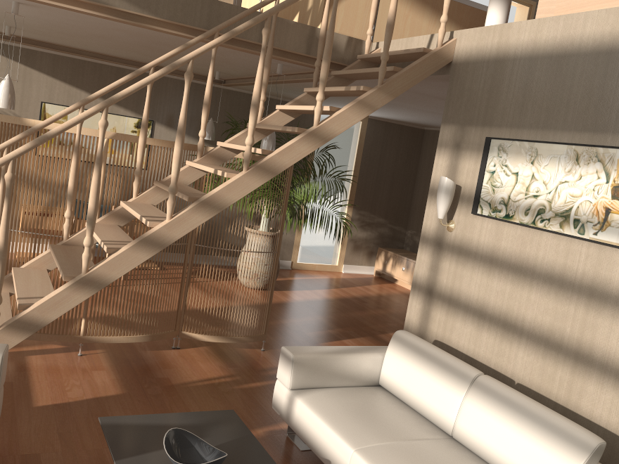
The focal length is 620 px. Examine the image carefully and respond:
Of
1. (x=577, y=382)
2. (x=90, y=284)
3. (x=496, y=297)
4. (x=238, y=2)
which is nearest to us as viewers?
(x=577, y=382)

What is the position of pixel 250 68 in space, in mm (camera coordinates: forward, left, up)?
(6432, 615, 1693)

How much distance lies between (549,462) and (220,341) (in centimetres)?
293

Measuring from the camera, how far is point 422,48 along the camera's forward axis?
4.21 m

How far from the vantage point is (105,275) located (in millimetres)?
3446

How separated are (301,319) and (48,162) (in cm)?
314

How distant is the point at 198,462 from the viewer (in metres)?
2.74

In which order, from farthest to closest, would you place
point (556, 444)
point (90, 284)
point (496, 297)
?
1. point (496, 297)
2. point (90, 284)
3. point (556, 444)

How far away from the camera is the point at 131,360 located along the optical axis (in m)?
4.64

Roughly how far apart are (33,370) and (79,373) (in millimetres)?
294

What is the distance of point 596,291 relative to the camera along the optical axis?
3.13m

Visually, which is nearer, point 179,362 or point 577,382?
point 577,382

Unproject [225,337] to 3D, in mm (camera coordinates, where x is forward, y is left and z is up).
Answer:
(5064, 680, -851)

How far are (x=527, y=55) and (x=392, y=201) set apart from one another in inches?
242

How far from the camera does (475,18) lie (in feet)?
22.4

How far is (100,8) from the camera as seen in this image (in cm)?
421

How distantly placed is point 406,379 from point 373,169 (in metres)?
6.18

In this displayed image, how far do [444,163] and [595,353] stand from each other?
1629 millimetres

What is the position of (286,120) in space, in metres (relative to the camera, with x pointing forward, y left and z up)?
(4.78, 0.18, 0.86)

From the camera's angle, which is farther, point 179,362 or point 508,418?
point 179,362

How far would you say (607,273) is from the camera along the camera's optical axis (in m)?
3.09

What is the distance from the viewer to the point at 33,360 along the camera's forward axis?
4.35 m

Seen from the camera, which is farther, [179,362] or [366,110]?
[179,362]
